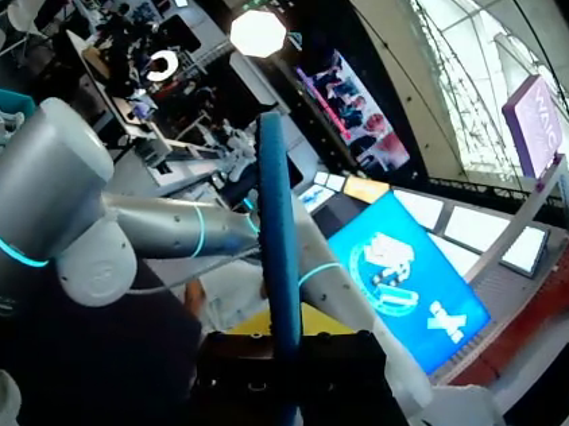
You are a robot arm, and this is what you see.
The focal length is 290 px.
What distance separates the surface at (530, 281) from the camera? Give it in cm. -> 187.9 cm
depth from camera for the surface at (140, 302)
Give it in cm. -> 78.1 cm
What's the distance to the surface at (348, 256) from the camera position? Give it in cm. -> 159.9 cm
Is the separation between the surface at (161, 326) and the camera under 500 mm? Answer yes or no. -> No
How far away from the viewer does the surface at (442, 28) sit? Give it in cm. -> 381.0 cm
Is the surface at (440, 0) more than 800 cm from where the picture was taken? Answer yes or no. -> No
